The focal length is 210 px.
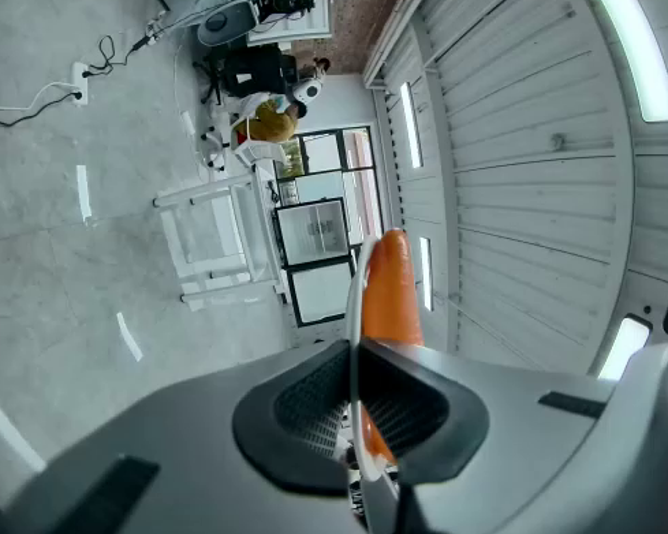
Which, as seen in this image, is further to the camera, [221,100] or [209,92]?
[221,100]

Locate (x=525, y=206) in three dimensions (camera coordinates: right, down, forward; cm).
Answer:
(173.7, -49.7, 137.8)

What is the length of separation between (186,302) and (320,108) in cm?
400.9

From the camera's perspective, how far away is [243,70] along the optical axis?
58.46 inches

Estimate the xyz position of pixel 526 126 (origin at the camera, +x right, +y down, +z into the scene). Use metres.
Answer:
(1.613, -1.134, 1.054)

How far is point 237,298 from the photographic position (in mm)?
2271

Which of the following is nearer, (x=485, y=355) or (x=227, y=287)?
(x=227, y=287)

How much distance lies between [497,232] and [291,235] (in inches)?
81.93

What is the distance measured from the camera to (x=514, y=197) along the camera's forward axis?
146.4 centimetres

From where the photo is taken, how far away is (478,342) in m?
2.451

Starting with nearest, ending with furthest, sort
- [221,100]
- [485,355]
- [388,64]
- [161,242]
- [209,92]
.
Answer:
1. [161,242]
2. [209,92]
3. [221,100]
4. [485,355]
5. [388,64]

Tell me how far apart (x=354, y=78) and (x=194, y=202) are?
3968 mm

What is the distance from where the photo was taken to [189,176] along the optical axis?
1.563 m

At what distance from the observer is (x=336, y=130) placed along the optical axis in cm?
370.2

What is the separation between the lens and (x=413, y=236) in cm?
385.9

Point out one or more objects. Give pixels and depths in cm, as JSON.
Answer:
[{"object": "sausage", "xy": [391, 287], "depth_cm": 13.0}]

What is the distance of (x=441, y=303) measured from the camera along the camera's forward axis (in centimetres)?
299.2

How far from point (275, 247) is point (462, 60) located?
2730mm
